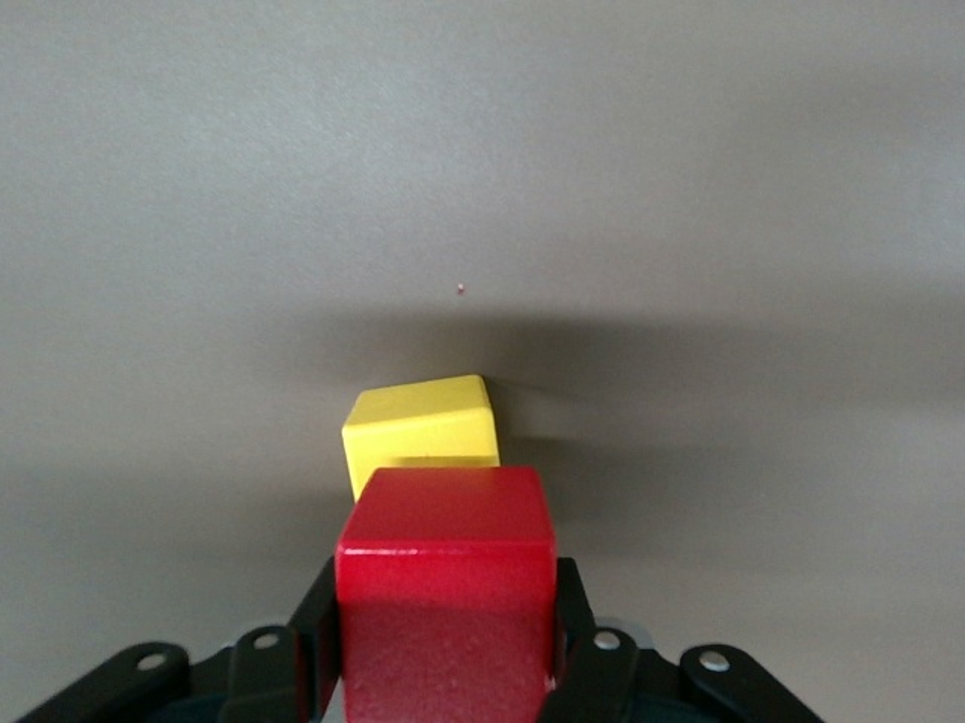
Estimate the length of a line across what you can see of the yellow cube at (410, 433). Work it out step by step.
True span ≈ 5.0 cm
Opposite edges: (344, 450), (493, 412)
Span in pixels = sqrt((493 - 344)^2 + (450 - 412)^2) = 154 px
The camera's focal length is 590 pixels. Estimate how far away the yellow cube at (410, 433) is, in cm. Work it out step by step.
Distance from the camera = focal length * true span / span in pixels = 590 * 5.0 / 154 = 19.2 cm
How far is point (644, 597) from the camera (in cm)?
27.7
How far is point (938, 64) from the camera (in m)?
0.23
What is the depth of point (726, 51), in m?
0.23
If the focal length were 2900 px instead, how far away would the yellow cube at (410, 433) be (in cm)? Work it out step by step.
Distance from the camera = focal length * true span / span in pixels = 2900 * 5.0 / 154 = 94.2 cm
